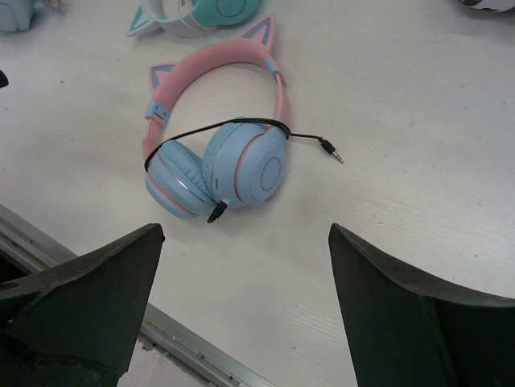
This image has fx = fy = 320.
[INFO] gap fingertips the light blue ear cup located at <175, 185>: 15.5 cm
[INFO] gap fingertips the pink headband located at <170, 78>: 29.7 cm
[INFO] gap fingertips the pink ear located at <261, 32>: 27.7 cm
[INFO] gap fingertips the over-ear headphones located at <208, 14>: 29.9 cm
